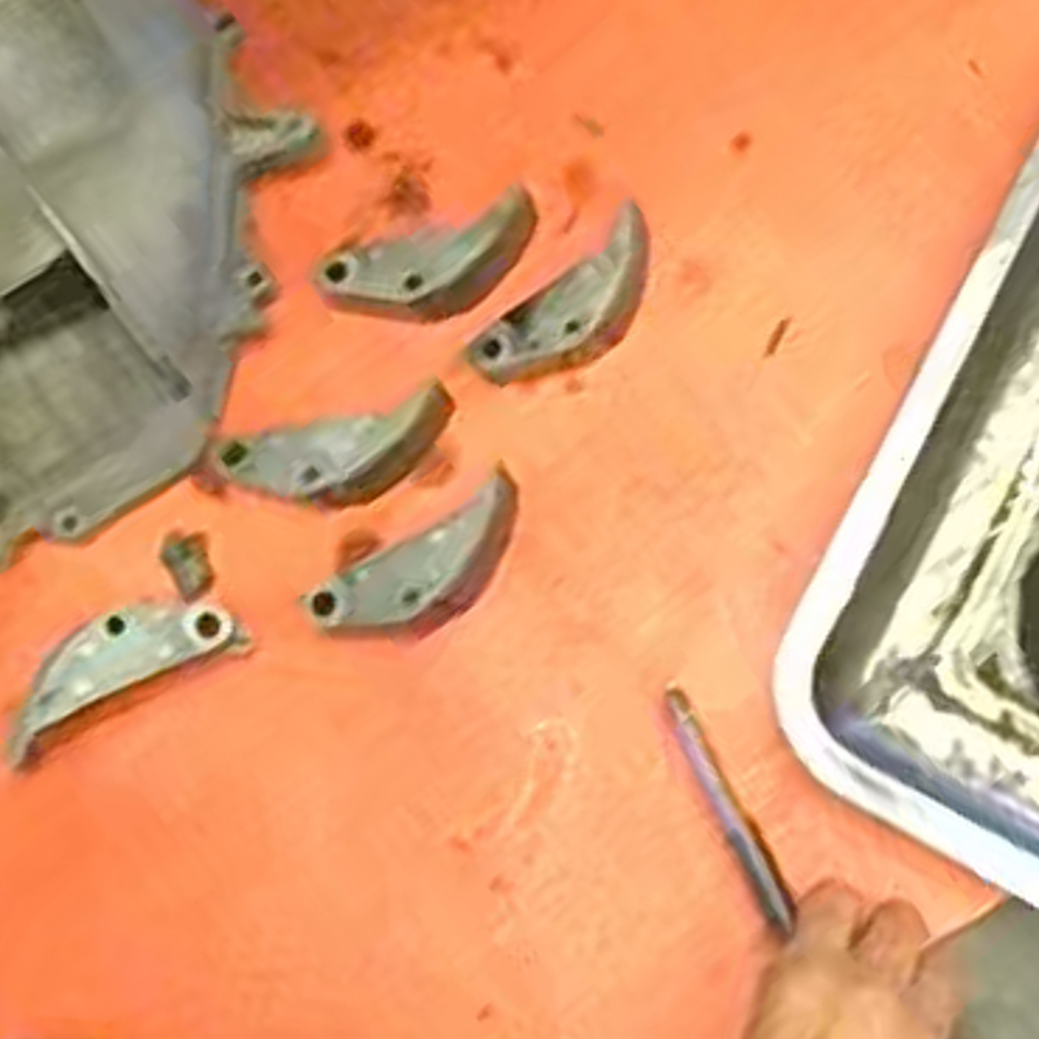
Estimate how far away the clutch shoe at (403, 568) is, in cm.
60.0
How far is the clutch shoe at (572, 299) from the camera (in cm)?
62.4
